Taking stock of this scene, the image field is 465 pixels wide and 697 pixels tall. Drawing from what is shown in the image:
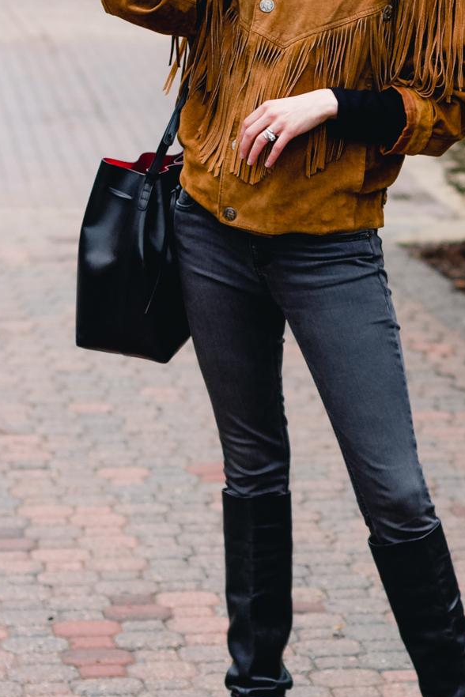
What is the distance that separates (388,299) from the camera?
3.24 m

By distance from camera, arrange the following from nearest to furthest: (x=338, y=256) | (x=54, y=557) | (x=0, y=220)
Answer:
1. (x=338, y=256)
2. (x=54, y=557)
3. (x=0, y=220)

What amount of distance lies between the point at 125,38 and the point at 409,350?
8718mm

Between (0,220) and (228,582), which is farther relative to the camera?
(0,220)

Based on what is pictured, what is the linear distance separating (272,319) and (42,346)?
11.7 feet

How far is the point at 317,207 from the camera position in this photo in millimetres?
3082

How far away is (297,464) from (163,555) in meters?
0.91

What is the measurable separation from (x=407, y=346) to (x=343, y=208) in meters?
3.82

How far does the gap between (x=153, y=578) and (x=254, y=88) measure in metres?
1.86

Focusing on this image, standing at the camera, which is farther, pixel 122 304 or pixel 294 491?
pixel 294 491

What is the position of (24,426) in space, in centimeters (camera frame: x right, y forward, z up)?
(-68, 585, -25)

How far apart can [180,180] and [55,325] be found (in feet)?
12.5

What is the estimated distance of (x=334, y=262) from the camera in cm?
312

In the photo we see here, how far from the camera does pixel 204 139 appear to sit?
3204mm

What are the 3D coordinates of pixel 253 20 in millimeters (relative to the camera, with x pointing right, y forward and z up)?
(37, 3111, 578)

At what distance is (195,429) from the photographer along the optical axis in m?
5.86

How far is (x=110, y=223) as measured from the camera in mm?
3333

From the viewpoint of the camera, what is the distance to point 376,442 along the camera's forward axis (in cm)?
314

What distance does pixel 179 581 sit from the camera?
4.61 m

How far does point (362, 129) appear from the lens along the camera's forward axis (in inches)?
119

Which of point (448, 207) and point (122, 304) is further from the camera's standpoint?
point (448, 207)

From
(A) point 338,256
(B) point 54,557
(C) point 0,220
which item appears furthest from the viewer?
(C) point 0,220

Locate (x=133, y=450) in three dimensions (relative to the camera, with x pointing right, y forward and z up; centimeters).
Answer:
(-31, 563, -32)
